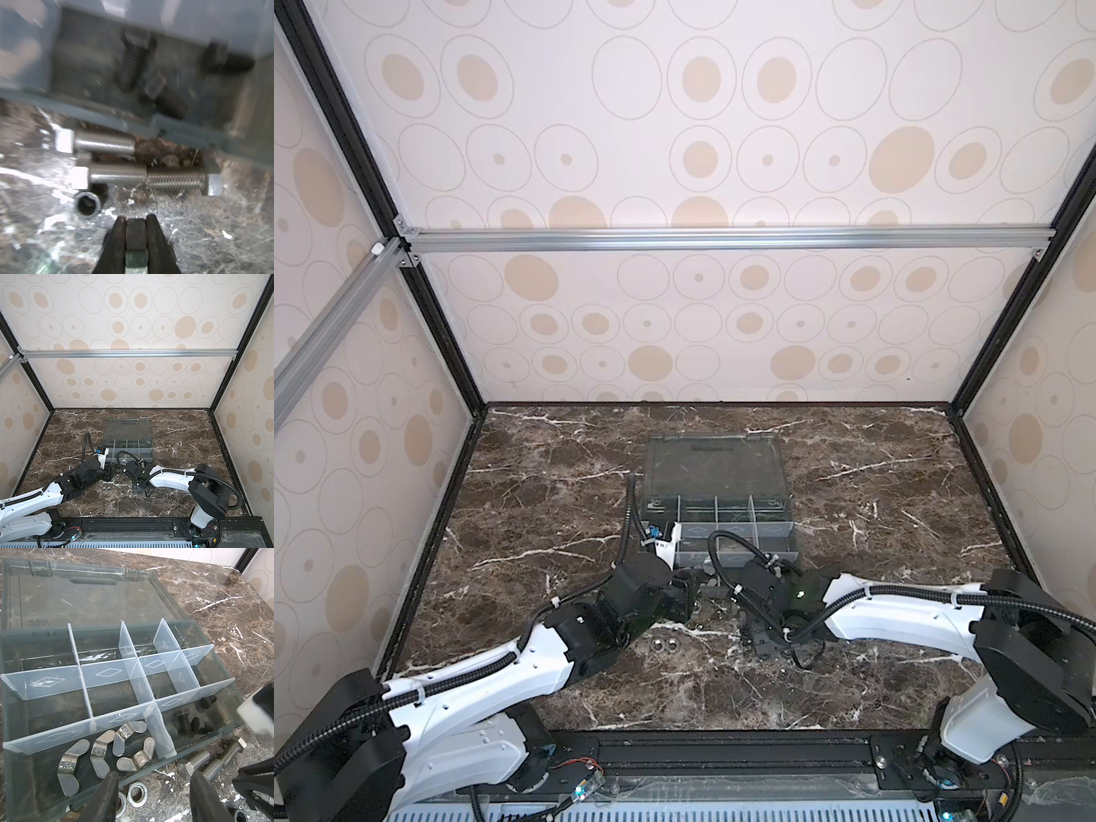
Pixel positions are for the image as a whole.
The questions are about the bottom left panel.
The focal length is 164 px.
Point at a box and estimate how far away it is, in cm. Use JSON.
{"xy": [28, 786], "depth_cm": 16.8}
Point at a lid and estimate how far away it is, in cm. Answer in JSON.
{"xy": [84, 602], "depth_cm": 31.6}
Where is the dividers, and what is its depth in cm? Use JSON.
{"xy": [108, 673], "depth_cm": 22.3}
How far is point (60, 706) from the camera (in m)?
0.218
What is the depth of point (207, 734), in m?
0.264
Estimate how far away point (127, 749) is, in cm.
21.7
